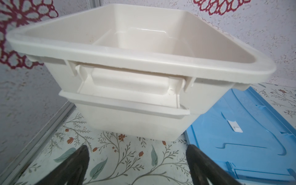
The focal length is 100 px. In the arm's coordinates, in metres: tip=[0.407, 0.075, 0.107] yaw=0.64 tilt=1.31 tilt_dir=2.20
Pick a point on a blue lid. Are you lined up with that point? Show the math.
Blue lid: pixel (256, 135)
Where the gripper would land if lowered vertically: (136, 179)
Gap right in the image ≈ 0.264 m
Gap up in the image ≈ 0.069 m
Image right, in the arm's axes = (cos(yaw), sin(yaw)) = (cos(0.64), sin(0.64)) = (0.802, 0.597)
Image up, in the arm's axes = (-sin(yaw), cos(yaw)) = (-0.597, 0.802)
Move = gap right * image right + gap up * image up = 0.264 * (0.802, 0.597) + 0.069 * (-0.597, 0.802) = (0.171, 0.213) m
Goal = tip + move = (0.407, 0.075) + (0.171, 0.213) = (0.578, 0.288) m
Distance to move = sqrt(0.171^2 + 0.213^2) = 0.273 m
Lined up (within 0.02 m)? 0.273 >= 0.02, so no
